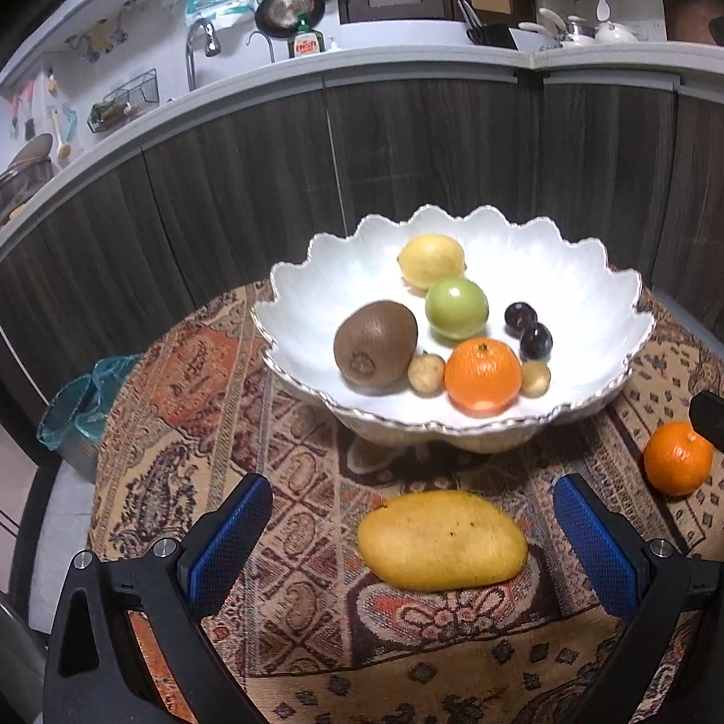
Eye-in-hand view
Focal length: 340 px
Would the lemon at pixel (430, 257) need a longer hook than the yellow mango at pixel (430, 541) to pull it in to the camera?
yes

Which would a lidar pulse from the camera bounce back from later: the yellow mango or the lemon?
the lemon

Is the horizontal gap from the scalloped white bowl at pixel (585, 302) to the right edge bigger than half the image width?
no

